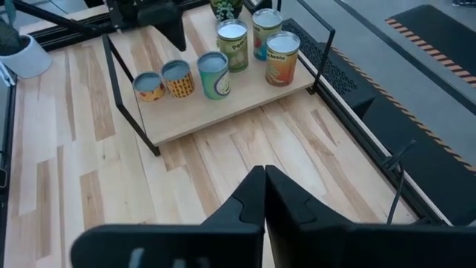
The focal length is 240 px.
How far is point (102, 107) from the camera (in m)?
0.61
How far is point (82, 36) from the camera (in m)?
0.76
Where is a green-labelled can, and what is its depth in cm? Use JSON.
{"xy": [232, 29], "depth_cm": 52.9}
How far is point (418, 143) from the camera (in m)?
1.46
